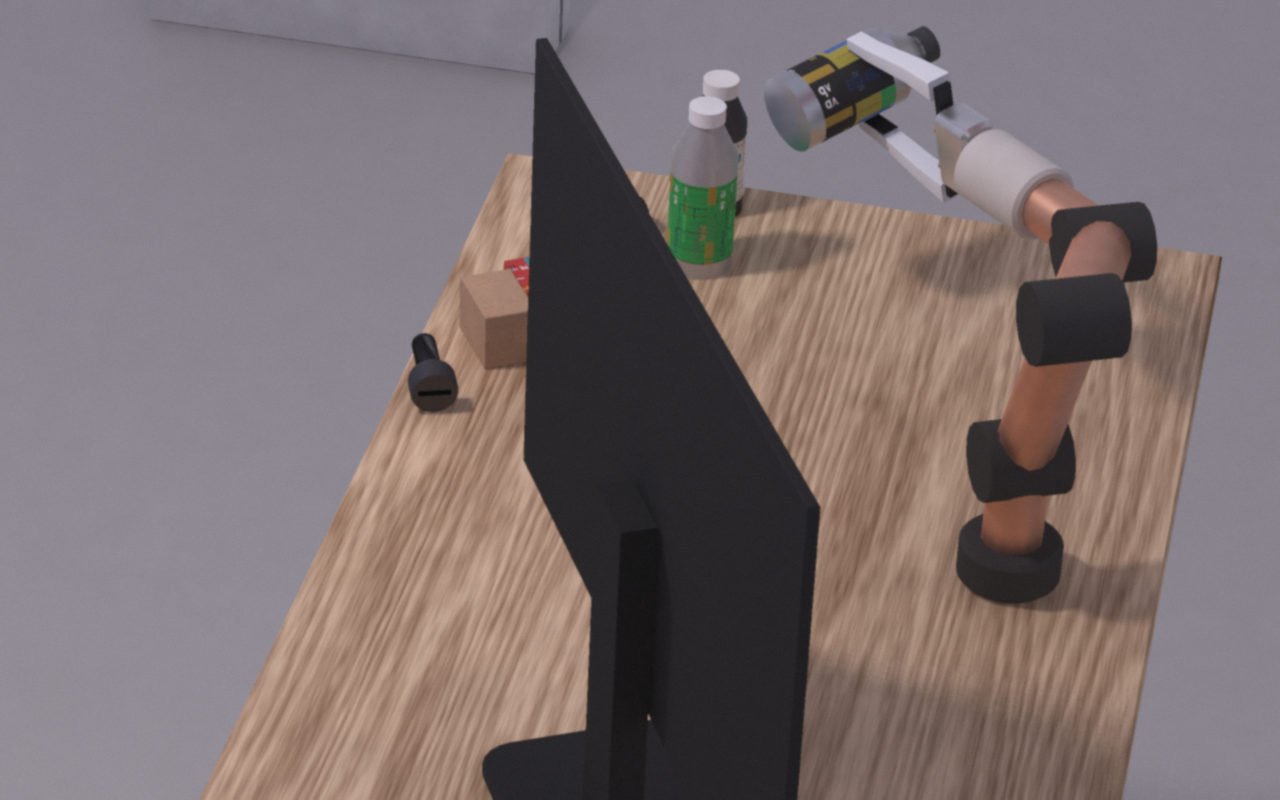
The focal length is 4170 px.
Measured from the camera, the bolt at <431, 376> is 3.24 m away.
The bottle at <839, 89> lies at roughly 3.31 m from the camera.
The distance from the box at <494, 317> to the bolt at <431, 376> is 0.08 m.
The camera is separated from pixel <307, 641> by 3.01 m.
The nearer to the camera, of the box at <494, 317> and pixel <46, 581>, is the box at <494, 317>.
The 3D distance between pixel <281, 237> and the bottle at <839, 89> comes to 1.98 m.
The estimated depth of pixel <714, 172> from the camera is 3.38 m.
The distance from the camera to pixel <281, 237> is 5.19 m.
